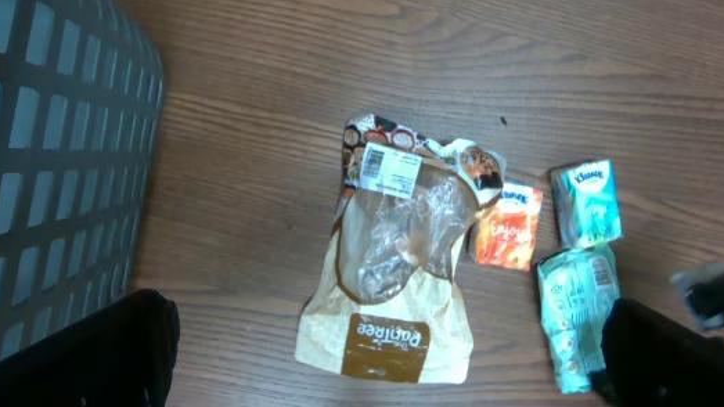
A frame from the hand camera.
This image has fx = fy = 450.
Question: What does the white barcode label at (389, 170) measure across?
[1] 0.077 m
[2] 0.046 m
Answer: 2

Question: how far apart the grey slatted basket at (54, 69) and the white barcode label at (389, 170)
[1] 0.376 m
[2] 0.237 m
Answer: 2

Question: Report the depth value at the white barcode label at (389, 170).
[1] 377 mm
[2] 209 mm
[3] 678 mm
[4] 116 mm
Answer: 1

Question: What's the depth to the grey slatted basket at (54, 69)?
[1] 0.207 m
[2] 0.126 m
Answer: 1

